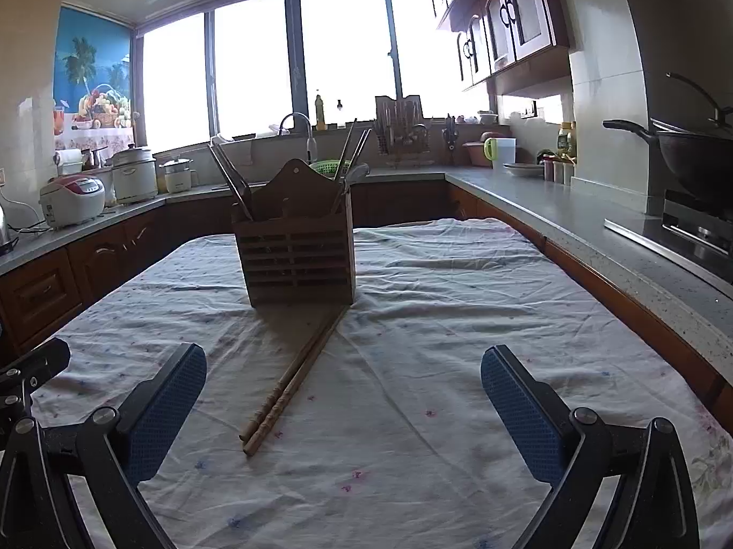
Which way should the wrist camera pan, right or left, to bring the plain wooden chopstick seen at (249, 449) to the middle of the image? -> left
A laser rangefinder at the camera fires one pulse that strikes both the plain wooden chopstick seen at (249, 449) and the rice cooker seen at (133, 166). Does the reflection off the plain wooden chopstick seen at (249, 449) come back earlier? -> yes
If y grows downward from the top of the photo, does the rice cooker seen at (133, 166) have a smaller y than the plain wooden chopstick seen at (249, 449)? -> yes
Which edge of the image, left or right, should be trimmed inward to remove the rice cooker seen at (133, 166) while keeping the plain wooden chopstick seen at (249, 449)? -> left
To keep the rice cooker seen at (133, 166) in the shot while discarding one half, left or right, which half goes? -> right
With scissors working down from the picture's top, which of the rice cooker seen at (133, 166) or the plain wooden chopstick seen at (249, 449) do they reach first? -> the rice cooker
